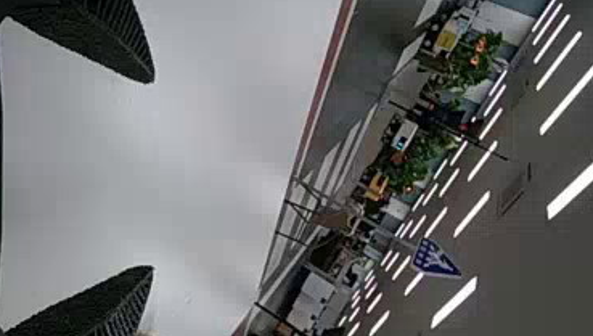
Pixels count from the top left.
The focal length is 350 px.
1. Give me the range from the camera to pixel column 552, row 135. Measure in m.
5.166
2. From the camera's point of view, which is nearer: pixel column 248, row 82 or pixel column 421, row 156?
pixel column 248, row 82
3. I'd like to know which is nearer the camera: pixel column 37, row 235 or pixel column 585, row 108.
pixel column 37, row 235
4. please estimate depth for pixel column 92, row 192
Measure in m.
0.254
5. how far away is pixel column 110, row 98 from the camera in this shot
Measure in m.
0.226
